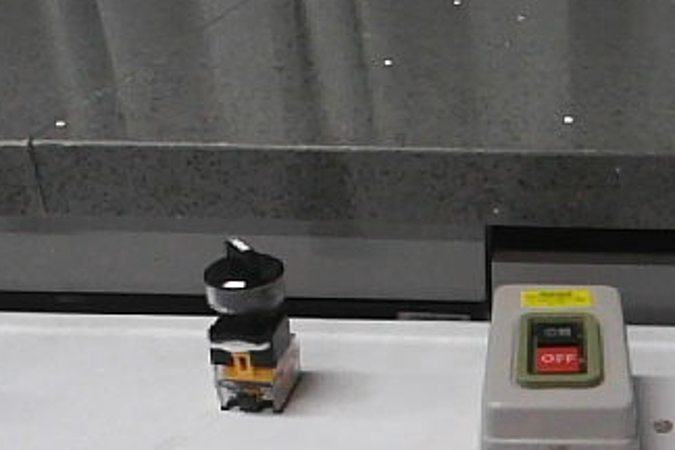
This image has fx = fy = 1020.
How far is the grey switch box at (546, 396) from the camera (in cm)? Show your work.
Physical size ≈ 5.8 cm
Opposite edges: (482, 396), (636, 396)
Size in pixels = 636 - 482 = 154 px
Depth = focal length * physical size / size in pixels = 1020 * 5.8 / 154 = 38.4 cm
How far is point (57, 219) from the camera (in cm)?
53.1
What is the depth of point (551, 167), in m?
0.488
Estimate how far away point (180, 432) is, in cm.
45.5
